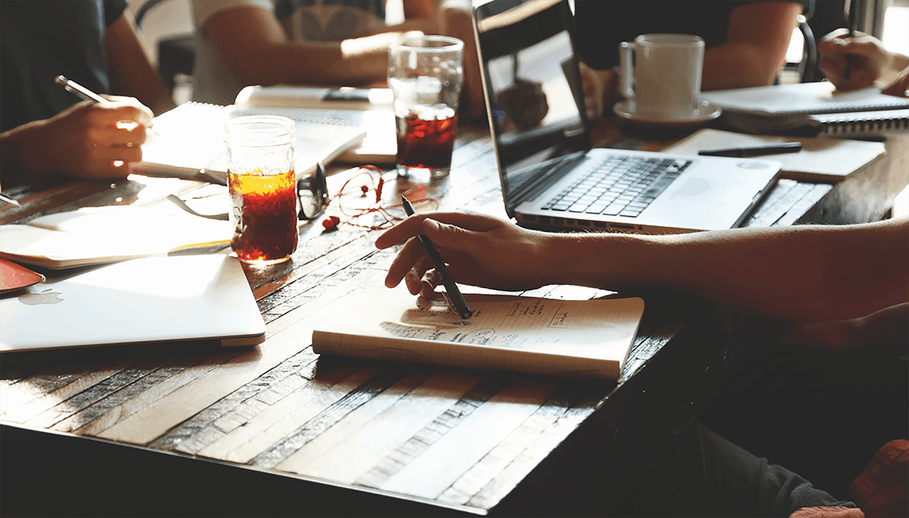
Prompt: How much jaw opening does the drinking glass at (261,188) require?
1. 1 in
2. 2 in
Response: 2. 2 in

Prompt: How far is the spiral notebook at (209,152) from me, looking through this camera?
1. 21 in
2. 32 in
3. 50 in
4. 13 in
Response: 3. 50 in

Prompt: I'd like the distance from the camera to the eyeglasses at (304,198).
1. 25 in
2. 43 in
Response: 2. 43 in

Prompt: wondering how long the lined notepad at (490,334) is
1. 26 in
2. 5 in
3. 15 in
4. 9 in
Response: 4. 9 in

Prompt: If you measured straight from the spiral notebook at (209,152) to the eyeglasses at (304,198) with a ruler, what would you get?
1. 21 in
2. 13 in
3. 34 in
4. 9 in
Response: 4. 9 in

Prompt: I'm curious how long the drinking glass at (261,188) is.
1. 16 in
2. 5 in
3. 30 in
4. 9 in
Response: 2. 5 in

